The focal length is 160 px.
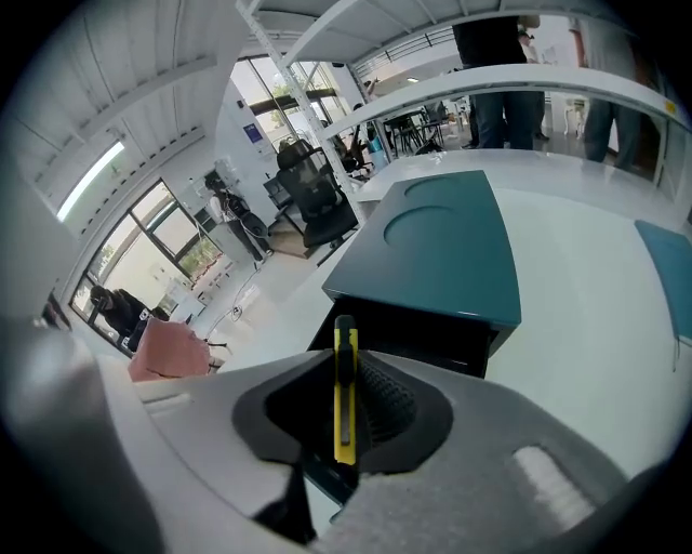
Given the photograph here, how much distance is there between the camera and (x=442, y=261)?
4.65 inches

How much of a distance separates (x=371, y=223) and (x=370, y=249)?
5.2cm

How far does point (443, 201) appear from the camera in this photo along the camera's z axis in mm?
167

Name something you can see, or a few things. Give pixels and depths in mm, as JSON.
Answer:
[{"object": "slim yellow utility knife", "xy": [343, 379], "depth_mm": 94}, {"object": "lid", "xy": [442, 243], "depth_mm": 129}]

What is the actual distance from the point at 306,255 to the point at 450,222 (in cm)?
198.2

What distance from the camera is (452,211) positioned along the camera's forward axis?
0.150 metres

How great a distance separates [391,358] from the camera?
0.084 metres

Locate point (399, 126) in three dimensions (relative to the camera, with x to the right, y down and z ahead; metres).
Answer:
(1.002, -2.722, 2.376)

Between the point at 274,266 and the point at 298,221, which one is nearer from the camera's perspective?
the point at 274,266

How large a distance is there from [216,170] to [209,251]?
65.35 inches

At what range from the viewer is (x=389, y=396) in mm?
66

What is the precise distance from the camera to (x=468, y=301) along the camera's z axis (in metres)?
0.090

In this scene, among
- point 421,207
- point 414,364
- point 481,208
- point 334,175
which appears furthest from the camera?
point 334,175

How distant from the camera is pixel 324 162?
1.280 metres

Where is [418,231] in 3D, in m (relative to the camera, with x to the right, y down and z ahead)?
(0.073, -0.040, 0.153)

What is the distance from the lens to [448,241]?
5.03 inches

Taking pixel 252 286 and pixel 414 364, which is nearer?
pixel 414 364

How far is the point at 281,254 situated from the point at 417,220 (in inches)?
103.27
